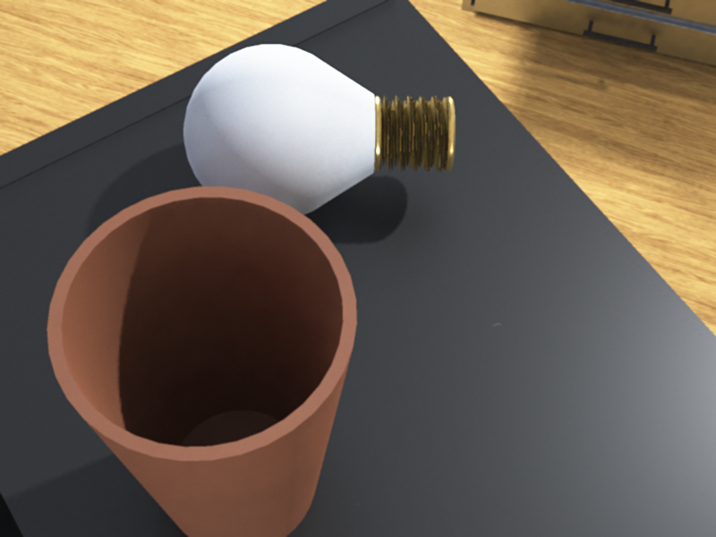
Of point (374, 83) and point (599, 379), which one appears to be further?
point (374, 83)

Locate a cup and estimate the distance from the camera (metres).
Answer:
(208, 353), 0.301 metres

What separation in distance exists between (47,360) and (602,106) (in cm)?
175.9

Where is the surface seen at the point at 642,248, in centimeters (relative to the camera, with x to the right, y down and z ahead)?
(48.8, -3.5, 182.8)

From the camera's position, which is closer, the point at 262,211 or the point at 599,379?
the point at 262,211

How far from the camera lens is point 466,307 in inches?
14.00

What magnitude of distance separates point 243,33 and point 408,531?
1.825 meters

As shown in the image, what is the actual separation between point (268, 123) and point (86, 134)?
9.5 centimetres

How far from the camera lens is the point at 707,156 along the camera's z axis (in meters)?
1.928

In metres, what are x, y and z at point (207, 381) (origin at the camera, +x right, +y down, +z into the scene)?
(-0.044, 0.033, 0.312)

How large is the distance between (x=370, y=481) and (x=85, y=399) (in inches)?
5.00

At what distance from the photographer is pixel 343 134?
1.099 ft

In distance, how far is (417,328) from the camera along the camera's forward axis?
13.82 inches

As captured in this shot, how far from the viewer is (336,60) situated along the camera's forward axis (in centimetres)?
40.7

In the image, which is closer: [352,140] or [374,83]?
[352,140]

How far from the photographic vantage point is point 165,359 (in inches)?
11.44

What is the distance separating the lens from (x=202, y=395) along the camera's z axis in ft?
1.040

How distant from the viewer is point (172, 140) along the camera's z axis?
38.7 cm
